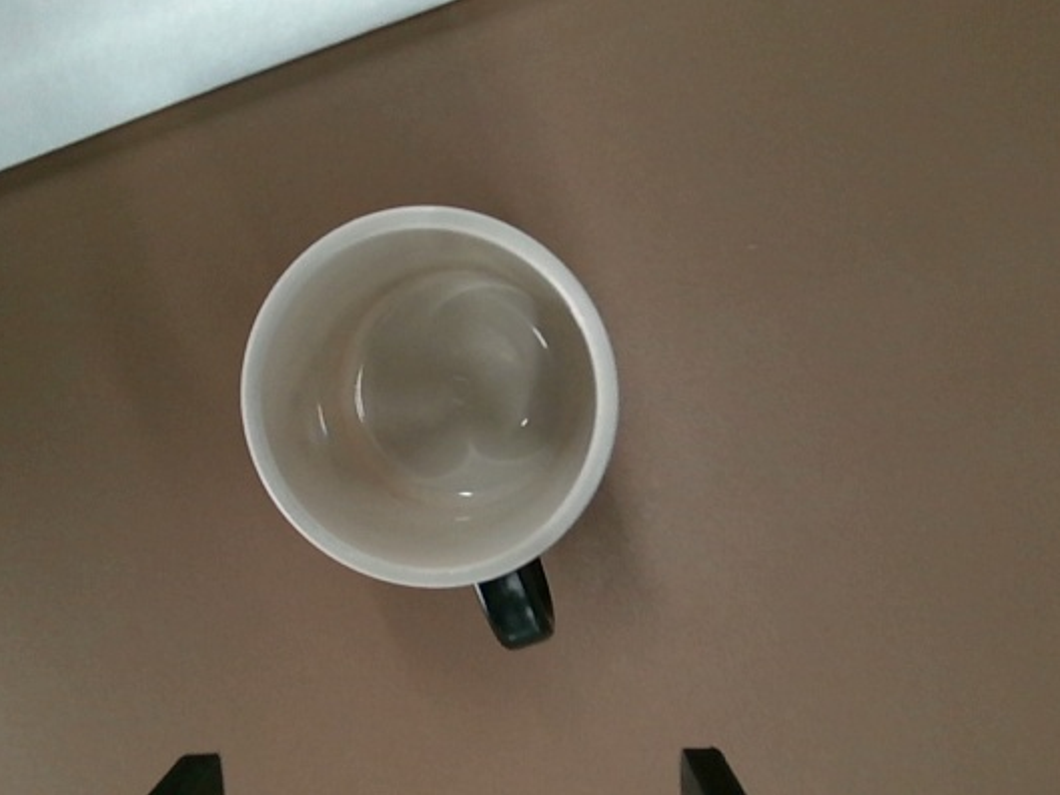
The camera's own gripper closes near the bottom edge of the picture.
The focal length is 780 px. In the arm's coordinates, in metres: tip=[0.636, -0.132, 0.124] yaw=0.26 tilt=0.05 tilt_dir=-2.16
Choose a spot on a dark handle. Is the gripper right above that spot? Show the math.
Dark handle: pixel (517, 605)
Spot straight below the gripper: (486, 588)
Gap right in the image ≈ 0.013 m
Gap up in the image ≈ 0.014 m (measured parallel to the ground, though from here the point appears below the landing spot)
Image right, in the arm's axes = (cos(yaw), sin(yaw)) = (cos(0.26), sin(0.26)) = (0.966, 0.257)
Image up, in the arm's axes = (-sin(yaw), cos(yaw)) = (-0.257, 0.966)
Move = gap right × image right + gap up × image up = 0.013 × (0.966, 0.257) + 0.014 × (-0.257, 0.966) = (0.009, 0.017) m
Target = tip + move = (0.636, -0.132) + (0.009, 0.017) = (0.645, -0.115) m
Length of the move = √(0.009² + 0.017²) = 0.019 m
Lined up (within 0.02 m)? 0.019 < 0.02, so yes
